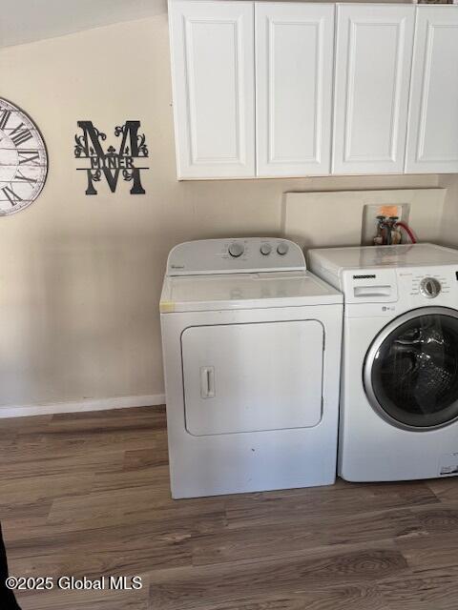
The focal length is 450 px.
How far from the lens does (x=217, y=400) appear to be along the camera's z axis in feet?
6.09

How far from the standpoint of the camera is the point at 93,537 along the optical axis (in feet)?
5.72

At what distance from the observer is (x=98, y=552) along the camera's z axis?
167 centimetres

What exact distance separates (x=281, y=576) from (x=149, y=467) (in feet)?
2.74

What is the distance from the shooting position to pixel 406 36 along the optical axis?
6.82 ft

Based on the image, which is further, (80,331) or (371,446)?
(80,331)

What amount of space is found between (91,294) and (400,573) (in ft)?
6.31

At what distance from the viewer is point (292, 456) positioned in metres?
1.97

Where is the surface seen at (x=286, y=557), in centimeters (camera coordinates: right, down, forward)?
(21, 91, 165)

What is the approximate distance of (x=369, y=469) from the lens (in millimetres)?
2004

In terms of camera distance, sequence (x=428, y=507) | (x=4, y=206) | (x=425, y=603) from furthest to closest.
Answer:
(x=4, y=206)
(x=428, y=507)
(x=425, y=603)

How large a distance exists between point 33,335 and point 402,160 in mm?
2142

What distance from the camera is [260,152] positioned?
2.14m

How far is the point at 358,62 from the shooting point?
2.08 meters

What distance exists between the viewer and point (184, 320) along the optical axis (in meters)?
1.77

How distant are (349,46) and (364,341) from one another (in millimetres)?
1337

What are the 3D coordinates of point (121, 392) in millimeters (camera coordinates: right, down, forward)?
(-631, 513, 2676)

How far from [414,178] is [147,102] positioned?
1522 millimetres

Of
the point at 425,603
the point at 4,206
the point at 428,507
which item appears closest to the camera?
the point at 425,603

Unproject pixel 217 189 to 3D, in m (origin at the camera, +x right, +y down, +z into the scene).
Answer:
(-0.06, -0.63, 2.46)

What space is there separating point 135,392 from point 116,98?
1605 mm

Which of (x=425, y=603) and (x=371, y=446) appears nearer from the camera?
(x=425, y=603)
